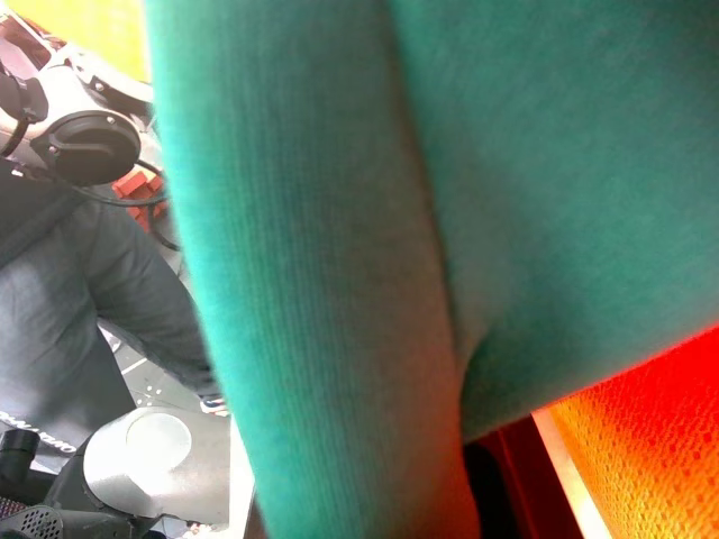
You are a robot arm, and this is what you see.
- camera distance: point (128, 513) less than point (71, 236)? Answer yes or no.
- yes
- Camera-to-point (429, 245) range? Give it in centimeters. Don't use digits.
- five centimetres
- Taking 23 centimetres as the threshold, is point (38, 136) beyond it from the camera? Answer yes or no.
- yes
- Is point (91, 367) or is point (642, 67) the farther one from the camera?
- point (91, 367)
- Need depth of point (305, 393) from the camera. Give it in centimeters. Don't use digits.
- five centimetres
